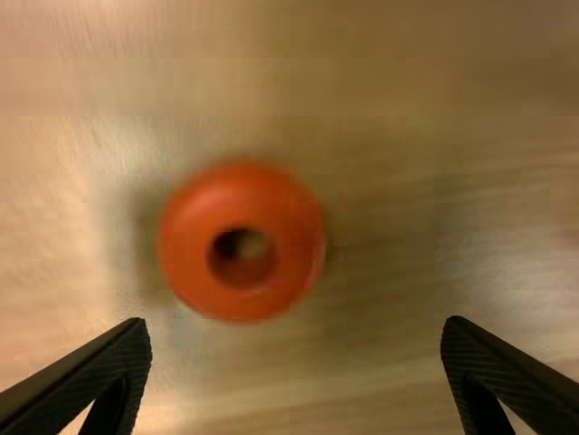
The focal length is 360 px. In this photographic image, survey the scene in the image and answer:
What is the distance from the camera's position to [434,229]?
114 millimetres

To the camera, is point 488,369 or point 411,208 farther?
point 411,208

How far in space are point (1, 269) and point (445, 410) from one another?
162 mm

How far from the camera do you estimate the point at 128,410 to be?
0.233ft

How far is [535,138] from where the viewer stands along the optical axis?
0.357 ft

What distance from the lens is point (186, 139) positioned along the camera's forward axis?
0.095 meters

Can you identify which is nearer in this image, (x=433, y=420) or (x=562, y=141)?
(x=562, y=141)

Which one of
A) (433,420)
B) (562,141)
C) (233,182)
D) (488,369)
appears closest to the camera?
(488,369)

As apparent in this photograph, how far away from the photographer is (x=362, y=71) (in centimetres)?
9.6

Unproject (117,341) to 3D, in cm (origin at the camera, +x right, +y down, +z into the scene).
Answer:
(-3.6, 2.5, 7.1)

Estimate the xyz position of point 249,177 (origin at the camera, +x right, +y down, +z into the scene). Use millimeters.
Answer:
(-11, -10, 90)

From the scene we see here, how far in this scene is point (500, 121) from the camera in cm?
10.6

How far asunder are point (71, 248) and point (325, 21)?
9.3 cm

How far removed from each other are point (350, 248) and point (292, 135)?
40 mm

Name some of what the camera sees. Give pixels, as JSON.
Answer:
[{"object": "orange ring", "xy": [185, 246]}]

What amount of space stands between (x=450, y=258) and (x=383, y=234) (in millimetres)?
27

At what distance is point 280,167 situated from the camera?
101 mm

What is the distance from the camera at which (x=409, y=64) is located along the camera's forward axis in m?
0.097
